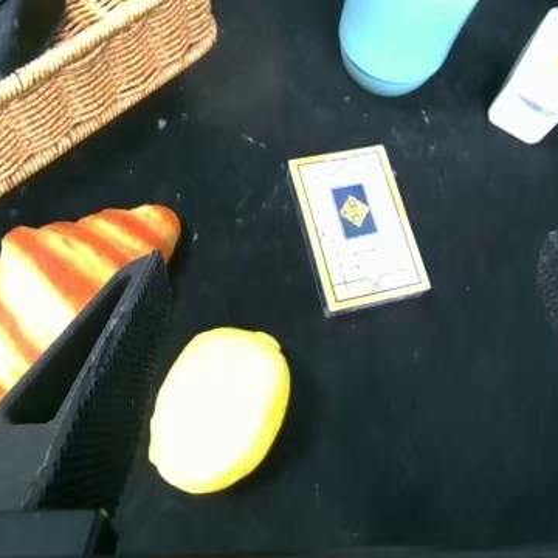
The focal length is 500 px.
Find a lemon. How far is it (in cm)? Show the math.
Position in the image: (220, 408)
Edges: (180, 488), (258, 332)
Span in the image = sqrt((258 - 180)^2 + (488 - 332)^2) = 174 px
True span: about 7.7 cm
Depth = focal length * true span / span in the image = 500 * 7.7 / 174 = 22.1 cm
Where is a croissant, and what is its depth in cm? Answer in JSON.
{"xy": [55, 265], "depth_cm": 23.5}
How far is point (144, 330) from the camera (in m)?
0.106
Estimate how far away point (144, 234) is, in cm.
26.8
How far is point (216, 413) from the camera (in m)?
0.219
